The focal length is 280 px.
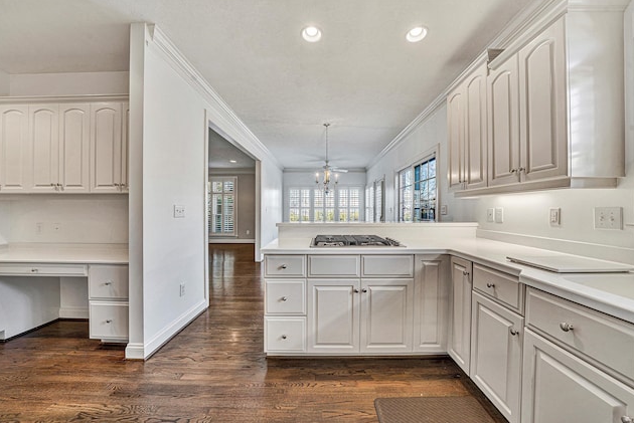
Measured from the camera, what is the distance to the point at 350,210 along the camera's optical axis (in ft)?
32.2

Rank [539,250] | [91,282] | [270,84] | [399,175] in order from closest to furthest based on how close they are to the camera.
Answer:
[539,250]
[91,282]
[270,84]
[399,175]

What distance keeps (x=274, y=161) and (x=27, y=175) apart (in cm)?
564

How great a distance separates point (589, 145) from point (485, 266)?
80 cm

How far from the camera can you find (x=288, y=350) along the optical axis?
2.15 m

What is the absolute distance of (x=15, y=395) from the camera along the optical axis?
181cm

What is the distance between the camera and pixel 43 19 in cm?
211

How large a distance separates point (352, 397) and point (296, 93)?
10.3 ft

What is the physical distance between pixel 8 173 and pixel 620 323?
14.0 ft

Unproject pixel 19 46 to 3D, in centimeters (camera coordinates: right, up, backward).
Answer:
(-260, 145, -244)

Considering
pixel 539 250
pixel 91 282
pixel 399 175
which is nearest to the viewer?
pixel 539 250

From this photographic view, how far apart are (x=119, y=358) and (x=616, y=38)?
3823mm

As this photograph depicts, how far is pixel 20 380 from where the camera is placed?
1963mm

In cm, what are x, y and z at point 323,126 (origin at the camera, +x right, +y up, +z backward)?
(11, 147, -479)

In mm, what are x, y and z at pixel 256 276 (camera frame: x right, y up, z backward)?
(-1104, -1187, -5067)

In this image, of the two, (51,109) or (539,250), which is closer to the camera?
(539,250)

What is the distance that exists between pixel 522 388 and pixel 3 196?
14.5 feet

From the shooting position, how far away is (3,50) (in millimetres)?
2492

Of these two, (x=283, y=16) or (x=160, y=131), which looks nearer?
(x=283, y=16)

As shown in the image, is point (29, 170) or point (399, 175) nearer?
point (29, 170)

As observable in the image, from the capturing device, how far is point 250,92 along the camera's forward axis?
340cm

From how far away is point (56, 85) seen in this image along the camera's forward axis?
9.44ft

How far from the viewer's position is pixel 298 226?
2742 millimetres
